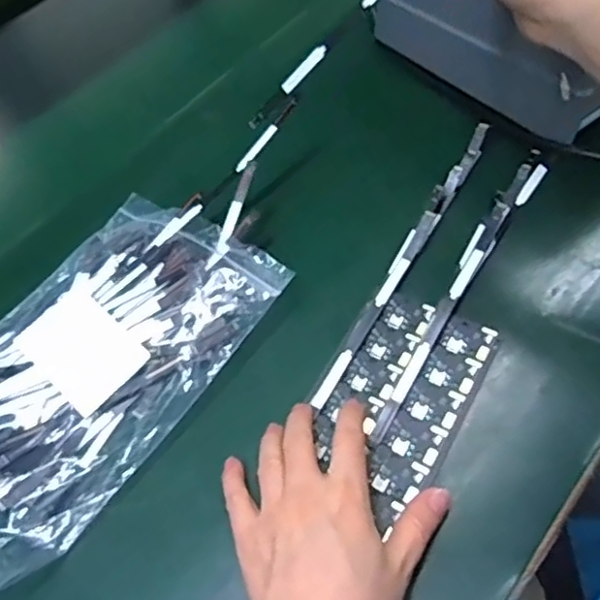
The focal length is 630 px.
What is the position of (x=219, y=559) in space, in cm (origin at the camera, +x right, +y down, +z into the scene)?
(-3.9, 12.5, 30.2)

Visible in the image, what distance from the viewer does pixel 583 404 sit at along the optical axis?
320mm

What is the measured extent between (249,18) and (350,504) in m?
1.284

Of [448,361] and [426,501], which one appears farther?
[448,361]

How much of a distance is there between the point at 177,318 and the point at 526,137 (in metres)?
0.264

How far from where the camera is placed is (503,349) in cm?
34.5

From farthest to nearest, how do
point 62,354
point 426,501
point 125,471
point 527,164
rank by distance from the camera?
point 527,164, point 62,354, point 125,471, point 426,501

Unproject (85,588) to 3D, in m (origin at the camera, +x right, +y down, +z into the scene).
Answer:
(-0.103, 0.138, 0.299)

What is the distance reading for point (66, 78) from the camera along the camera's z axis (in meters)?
2.004

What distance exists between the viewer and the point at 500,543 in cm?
28.9

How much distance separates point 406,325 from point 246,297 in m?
0.094

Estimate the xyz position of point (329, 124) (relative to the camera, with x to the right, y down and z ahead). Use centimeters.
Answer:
(2.5, -15.1, 54.0)

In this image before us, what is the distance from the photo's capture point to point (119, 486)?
1.060ft

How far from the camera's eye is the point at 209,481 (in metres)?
0.323

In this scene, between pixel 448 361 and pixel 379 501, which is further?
pixel 448 361

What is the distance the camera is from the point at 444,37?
44.8 centimetres

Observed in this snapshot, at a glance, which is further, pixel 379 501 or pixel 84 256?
pixel 84 256

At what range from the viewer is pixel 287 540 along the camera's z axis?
267mm

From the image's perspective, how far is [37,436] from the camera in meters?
0.341

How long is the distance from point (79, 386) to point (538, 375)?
9.95 inches

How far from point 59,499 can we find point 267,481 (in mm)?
115

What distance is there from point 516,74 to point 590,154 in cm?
7.2

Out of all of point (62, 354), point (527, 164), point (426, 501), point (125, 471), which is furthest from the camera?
point (527, 164)
